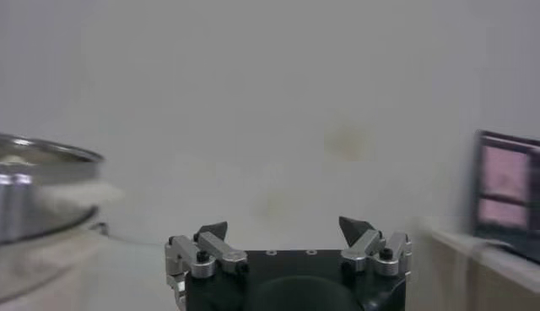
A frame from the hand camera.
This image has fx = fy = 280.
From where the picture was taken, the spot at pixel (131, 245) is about 61 cm away.
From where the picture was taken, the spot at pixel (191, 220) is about 62 cm away.
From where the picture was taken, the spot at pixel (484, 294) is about 48 cm away.
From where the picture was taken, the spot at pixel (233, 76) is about 63 cm away.
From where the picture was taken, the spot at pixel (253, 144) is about 63 cm away.
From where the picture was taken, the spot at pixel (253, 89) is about 63 cm away.
